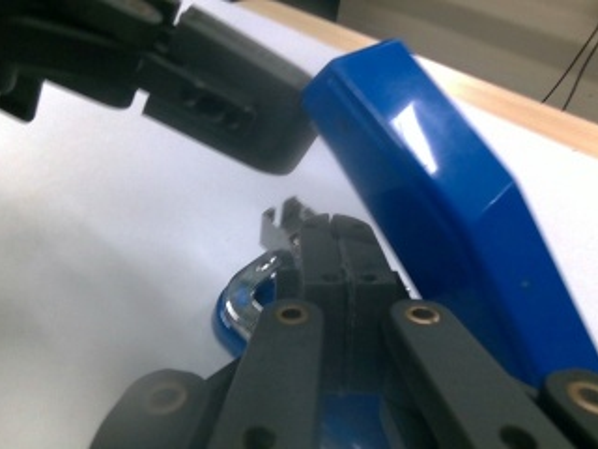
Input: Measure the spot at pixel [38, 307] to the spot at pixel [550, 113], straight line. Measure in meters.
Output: Around 0.36 meters, point to point.
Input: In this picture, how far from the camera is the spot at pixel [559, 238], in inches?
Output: Its depth is about 7 inches.
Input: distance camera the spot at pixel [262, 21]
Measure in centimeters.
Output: 37 centimeters, roughly.
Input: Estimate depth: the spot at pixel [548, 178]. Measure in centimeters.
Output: Around 22 centimeters.
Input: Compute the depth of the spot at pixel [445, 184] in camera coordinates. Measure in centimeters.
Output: The camera is 8 centimeters from the spot at pixel [445, 184].
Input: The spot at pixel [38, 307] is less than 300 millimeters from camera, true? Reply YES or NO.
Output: YES
